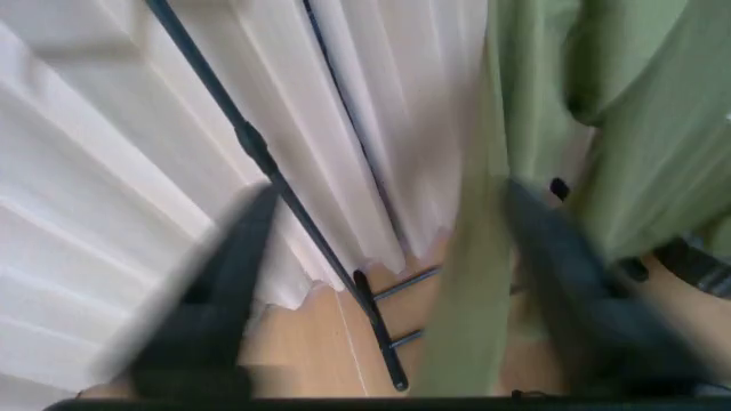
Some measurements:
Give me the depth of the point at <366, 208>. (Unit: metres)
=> 0.984 metres
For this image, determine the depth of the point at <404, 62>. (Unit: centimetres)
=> 73.0 centimetres
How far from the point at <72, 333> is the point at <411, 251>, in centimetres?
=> 100.4 centimetres
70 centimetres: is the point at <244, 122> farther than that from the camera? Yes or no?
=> no
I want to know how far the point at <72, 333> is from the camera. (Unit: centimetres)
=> 102.7 centimetres
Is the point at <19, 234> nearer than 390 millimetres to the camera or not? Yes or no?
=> no
